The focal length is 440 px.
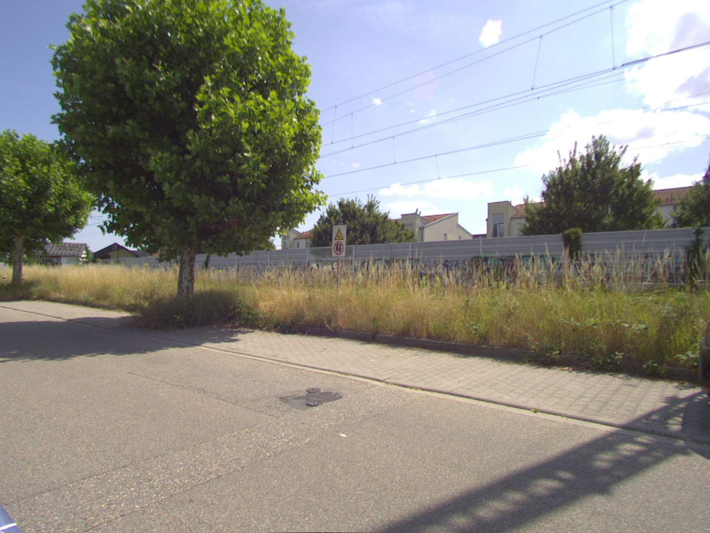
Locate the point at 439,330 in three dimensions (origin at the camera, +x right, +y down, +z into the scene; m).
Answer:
(1.61, 1.20, 8.67)

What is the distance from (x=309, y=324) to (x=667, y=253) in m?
19.8

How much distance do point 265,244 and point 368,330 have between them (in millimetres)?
4409

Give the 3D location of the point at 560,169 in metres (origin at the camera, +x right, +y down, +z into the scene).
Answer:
(11.98, -5.57, 26.93)

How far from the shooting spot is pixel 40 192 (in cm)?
2244

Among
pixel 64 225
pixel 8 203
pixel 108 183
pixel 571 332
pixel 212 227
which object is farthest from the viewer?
pixel 64 225

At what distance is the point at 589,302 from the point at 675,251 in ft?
57.0

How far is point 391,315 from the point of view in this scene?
9609mm

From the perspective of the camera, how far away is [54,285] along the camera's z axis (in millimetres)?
23046

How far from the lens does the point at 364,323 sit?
31.8ft

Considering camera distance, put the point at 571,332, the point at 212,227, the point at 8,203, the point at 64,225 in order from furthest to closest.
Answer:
the point at 64,225 > the point at 8,203 > the point at 212,227 > the point at 571,332

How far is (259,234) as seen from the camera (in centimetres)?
1049

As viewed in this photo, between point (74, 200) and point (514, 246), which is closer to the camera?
point (74, 200)

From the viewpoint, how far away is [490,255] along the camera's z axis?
27.2m

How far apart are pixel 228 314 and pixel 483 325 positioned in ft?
22.4

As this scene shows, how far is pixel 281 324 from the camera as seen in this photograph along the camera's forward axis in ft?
36.0

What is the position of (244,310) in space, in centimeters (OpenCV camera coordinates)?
(-308, 119, 1211)

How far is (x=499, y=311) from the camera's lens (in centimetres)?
870

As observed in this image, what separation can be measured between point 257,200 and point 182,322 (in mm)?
3715

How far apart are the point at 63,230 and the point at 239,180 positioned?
2007cm

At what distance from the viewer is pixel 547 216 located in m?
27.6

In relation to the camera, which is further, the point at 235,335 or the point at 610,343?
the point at 235,335

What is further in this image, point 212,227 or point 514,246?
point 514,246
